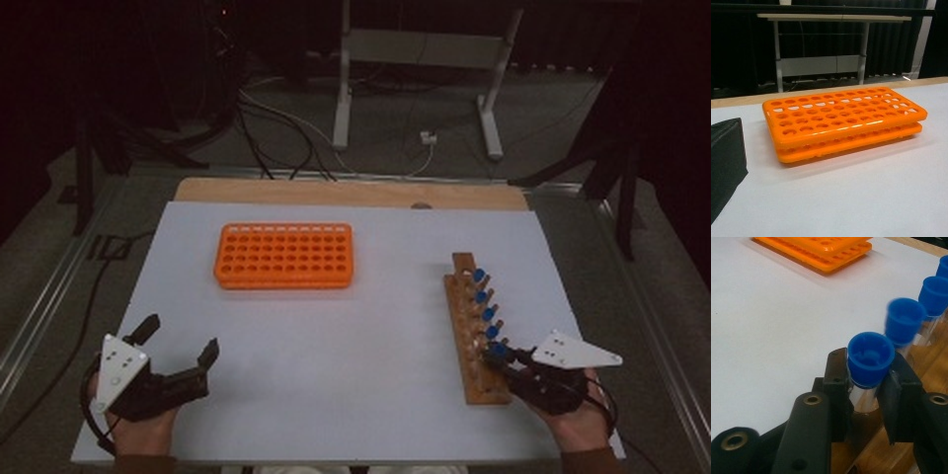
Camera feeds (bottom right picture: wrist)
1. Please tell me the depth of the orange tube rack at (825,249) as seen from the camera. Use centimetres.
31.4 cm
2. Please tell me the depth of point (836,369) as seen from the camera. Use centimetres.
8.4 cm
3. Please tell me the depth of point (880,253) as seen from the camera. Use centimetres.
40.8 cm
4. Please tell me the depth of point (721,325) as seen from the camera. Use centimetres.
27.5 cm
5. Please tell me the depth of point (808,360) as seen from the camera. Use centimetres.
23.5 cm
